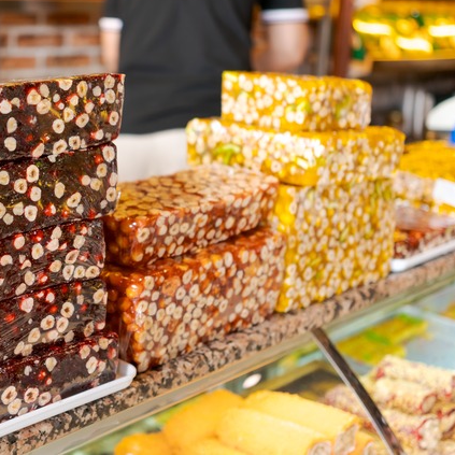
<question>For this image, is the camera closer to the spot at column 81, row 158 or not, when compared with the yellow nougat block at column 298, row 151? (Y/N)</question>
<answer>Y</answer>
<question>For this image, is the camera closer to the spot at column 281, row 328 or not, when compared with the spot at column 6, row 268? (Y/N)</question>
<answer>N</answer>
<question>I'd like the distance from the camera to the spot at column 187, row 237. (in meters) Round it. Just the number.</question>
<answer>1.4</answer>
<question>what's the real distance the spot at column 187, row 237 to the yellow nougat block at column 298, row 151
(in meters) Round it. Just the number.</question>
<answer>0.2</answer>
<question>What's the length of the vector from the spot at column 281, row 328 to the spot at column 6, row 268 (meters)? Round it. Just the number.</question>
<answer>0.4</answer>
